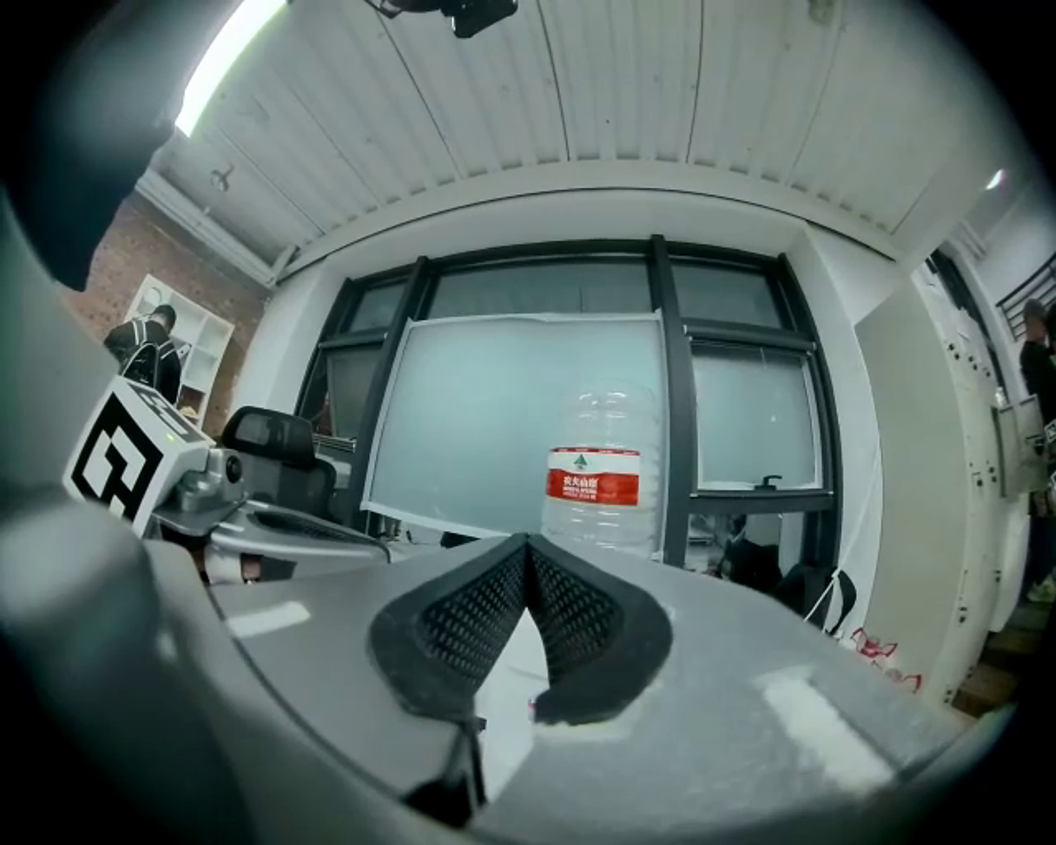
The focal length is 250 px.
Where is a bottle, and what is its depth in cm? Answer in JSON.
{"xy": [603, 471], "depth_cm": 42.0}
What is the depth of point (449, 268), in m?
1.69
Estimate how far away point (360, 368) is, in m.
1.61
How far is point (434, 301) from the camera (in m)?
1.67
